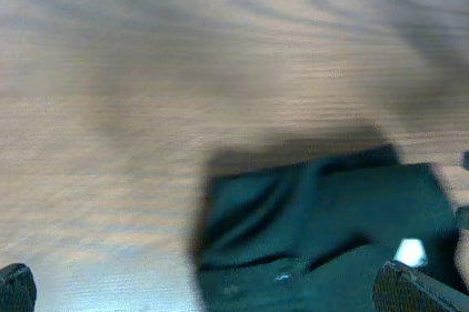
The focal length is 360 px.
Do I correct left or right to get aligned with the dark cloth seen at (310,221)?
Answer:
Right.
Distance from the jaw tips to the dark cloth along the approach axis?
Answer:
Roughly 19.0 cm.
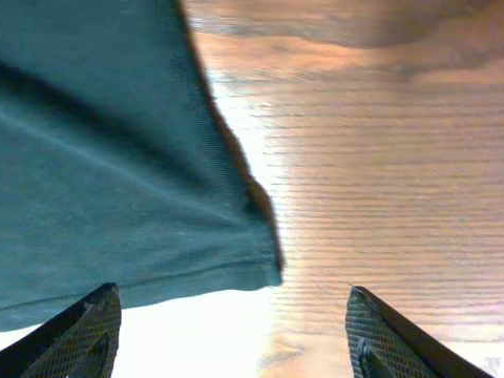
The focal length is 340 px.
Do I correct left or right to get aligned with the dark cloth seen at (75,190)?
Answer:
Left.
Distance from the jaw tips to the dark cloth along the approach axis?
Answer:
Roughly 8.4 cm.
